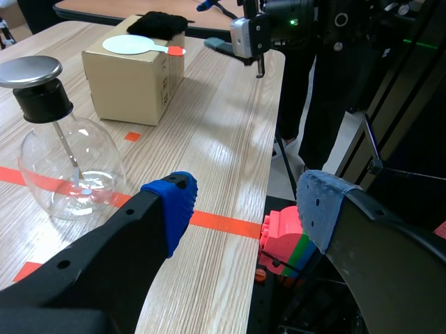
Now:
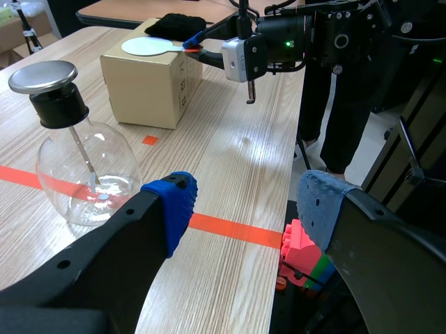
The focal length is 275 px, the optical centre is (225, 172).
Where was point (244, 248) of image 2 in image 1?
[226, 239]
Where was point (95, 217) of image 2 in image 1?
[78, 211]
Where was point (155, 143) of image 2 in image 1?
[138, 139]
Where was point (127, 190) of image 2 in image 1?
[110, 185]
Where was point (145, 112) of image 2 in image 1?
[127, 108]
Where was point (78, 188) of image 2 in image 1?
[61, 184]
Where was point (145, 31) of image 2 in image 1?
[128, 29]
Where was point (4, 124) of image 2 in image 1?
out of view
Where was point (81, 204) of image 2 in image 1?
[64, 199]
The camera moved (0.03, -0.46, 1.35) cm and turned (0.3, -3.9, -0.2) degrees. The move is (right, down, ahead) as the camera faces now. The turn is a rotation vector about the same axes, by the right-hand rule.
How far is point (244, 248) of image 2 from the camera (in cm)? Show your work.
In image 1: (226, 239)
Lens distortion: small
With the camera's turn undone = (226, 239) rotated by (-0.3, 3.9, 0.2) degrees = (245, 241)
Shift in y = 241 - 248 = -7 px, too small to triangulate
Estimated depth ~ 28.6 cm
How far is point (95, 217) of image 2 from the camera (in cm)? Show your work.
In image 1: (78, 211)
Lens distortion: small
With the camera's turn undone = (78, 211) rotated by (-0.3, 3.9, 0.2) degrees = (101, 211)
Shift in x = 101 - 95 = 6 px, too small to triangulate
Estimated depth ~ 27.8 cm
